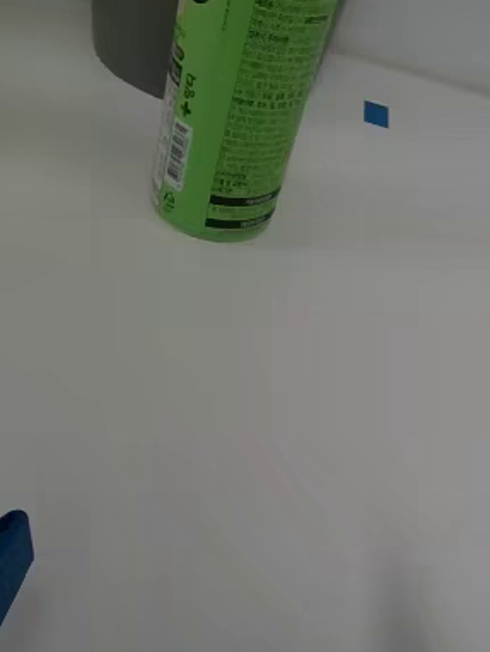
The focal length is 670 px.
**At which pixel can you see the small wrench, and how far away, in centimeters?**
Not in this picture

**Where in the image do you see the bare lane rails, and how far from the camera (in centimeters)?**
Bare lane rails not found

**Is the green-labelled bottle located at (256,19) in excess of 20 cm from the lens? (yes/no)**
Yes

